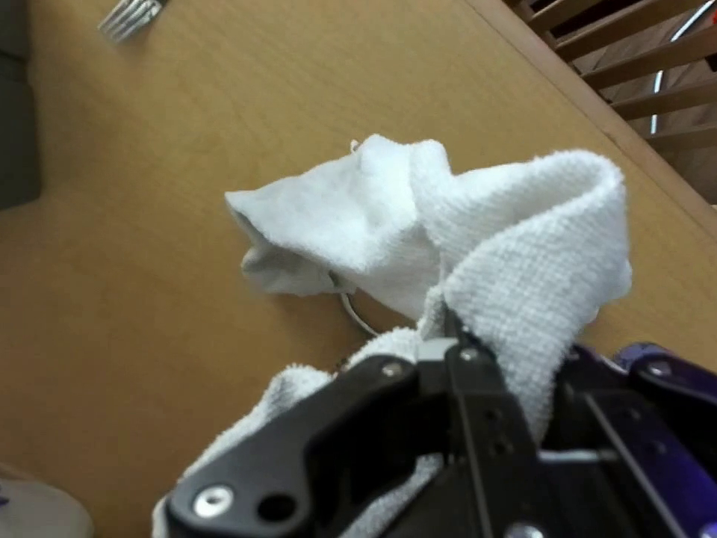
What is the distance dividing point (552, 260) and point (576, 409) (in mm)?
36

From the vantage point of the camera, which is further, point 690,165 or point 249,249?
point 690,165

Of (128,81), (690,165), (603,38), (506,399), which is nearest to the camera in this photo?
(506,399)

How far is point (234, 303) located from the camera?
1.558ft

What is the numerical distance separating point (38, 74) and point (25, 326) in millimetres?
199

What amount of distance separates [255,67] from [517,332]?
0.371 meters

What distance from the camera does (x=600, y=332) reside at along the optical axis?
1.683 feet

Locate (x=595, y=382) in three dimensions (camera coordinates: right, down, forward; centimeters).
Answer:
(5.2, 2.5, 11.7)

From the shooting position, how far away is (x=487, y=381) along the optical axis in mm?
110

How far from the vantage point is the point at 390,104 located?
451 mm

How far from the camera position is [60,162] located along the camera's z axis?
43.9 cm

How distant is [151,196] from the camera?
451 millimetres

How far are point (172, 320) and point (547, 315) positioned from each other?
401mm

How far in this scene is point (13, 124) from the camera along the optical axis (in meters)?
0.390

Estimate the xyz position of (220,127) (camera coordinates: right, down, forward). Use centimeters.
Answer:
(-10.9, -11.3, 44.4)

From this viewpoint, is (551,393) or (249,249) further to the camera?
(249,249)

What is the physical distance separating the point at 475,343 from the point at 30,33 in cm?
43.4

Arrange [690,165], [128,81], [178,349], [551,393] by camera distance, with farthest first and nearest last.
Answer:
[690,165], [178,349], [128,81], [551,393]

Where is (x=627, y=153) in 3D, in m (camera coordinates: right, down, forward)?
(0.240, -0.103, 0.478)

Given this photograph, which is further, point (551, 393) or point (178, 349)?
point (178, 349)

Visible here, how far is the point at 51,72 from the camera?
42.3 centimetres

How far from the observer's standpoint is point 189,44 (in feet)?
1.402
